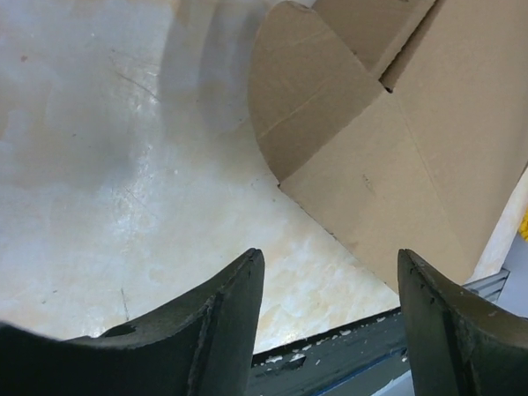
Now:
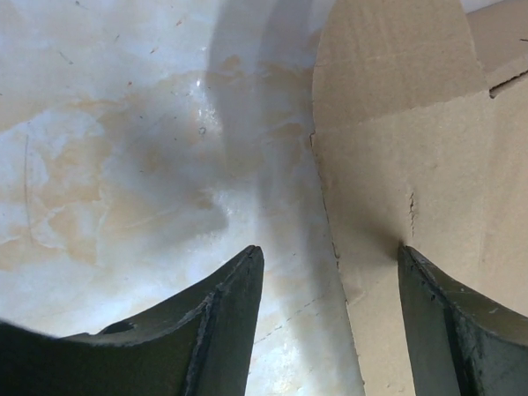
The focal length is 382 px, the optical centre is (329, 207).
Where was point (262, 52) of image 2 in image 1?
out of view
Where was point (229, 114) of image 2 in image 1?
out of view
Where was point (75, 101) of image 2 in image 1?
out of view
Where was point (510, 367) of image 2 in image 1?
on the gripper
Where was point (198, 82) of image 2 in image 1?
out of view
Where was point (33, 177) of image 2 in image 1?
out of view
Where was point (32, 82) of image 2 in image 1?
out of view
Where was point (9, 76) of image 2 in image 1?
out of view
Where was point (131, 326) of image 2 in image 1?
on the gripper
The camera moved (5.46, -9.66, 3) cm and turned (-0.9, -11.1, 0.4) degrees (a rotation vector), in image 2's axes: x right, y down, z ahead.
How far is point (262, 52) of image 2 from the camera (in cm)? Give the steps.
Match in image 1: out of view, so can't triangulate
Depth by eye ≈ 13.9 cm
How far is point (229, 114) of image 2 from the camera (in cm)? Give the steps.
Match in image 1: out of view, so can't triangulate
Depth by eye ≈ 14.0 cm
